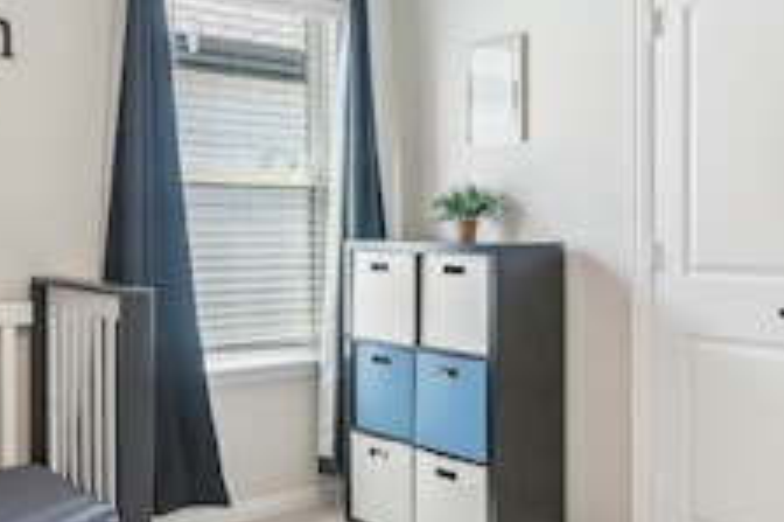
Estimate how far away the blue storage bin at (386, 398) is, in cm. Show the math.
Endpoints: (383, 345), (380, 437)
Physical size ≈ 33.9 cm
Size in pixels = √((383 − 380)² + (437 − 345)²) = 92 px
Focal length ≈ 920 px
Distance from the camera = focal length × physical size ÷ size in pixels = 920 × 33.9 ÷ 92 = 339.0 cm
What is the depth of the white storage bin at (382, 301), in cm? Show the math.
Endpoints: (381, 244), (382, 344)
Physical size ≈ 36.8 cm
Size in pixels = √((382 − 381)² + (344 − 244)²) = 100 px
Distance from the camera = focal length × physical size ÷ size in pixels = 920 × 36.8 ÷ 100 = 338.6 cm
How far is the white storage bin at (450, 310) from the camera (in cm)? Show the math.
Endpoints: (454, 250), (454, 353)
Physical size ≈ 34.6 cm
Size in pixels = 353 − 250 = 103 px
Distance from the camera = focal length × physical size ÷ size in pixels = 920 × 34.6 ÷ 103 = 309.0 cm
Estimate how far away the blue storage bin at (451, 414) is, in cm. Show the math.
Endpoints: (451, 354), (451, 457)
Physical size ≈ 34.8 cm
Size in pixels = 457 − 354 = 103 px
Distance from the camera = focal length × physical size ÷ size in pixels = 920 × 34.8 ÷ 103 = 310.8 cm
